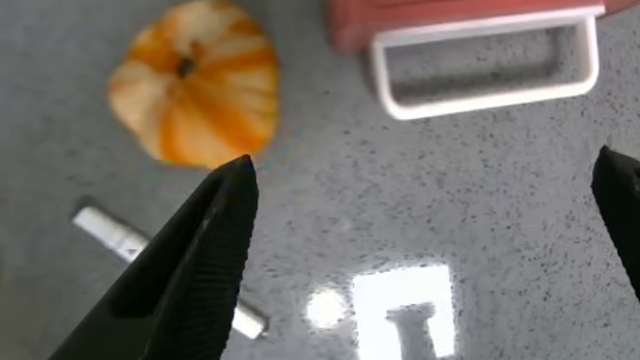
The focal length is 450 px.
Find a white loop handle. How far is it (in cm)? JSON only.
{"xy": [580, 17], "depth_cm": 28.9}
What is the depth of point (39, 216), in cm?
30.1
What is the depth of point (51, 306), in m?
0.31
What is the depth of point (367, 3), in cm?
24.2
